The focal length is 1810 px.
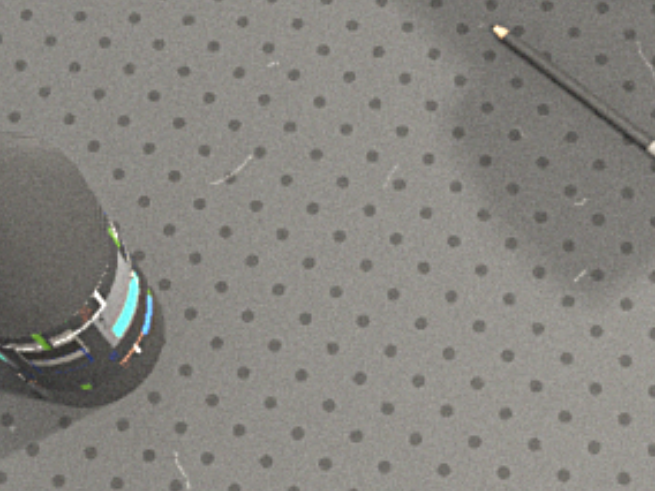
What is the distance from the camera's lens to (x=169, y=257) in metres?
0.902

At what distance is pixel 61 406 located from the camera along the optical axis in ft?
2.902

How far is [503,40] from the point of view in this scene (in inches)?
36.08

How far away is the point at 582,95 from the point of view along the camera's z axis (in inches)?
35.60

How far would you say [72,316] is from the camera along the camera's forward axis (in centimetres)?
74.1

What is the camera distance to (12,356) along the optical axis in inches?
30.65
